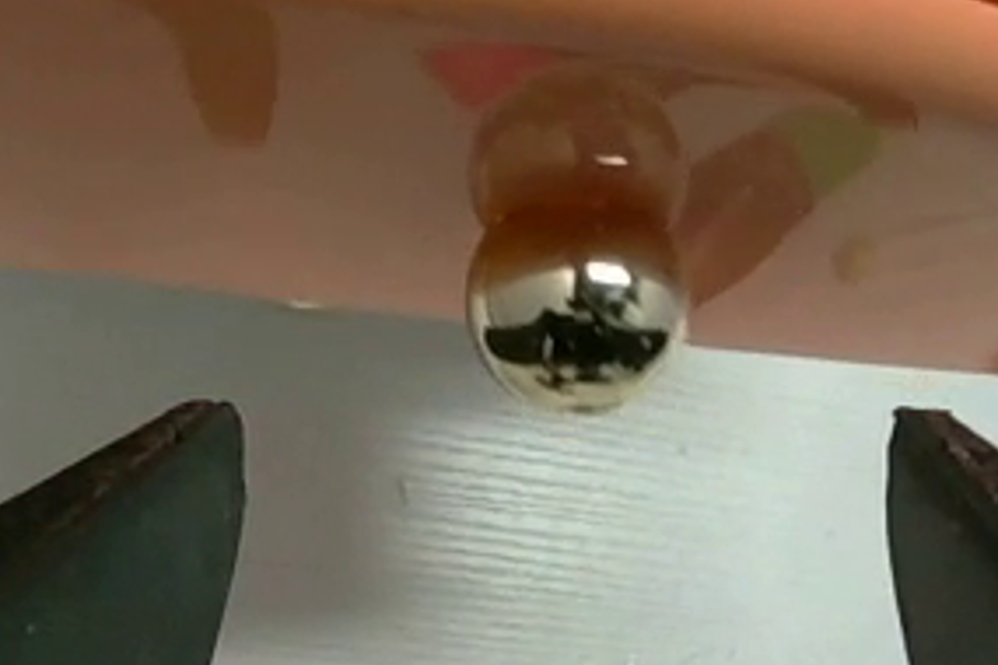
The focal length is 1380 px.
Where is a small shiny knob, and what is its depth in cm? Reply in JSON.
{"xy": [576, 288], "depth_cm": 13.1}
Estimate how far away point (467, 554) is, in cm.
34.1
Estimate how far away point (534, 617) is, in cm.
34.3
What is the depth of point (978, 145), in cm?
12.4
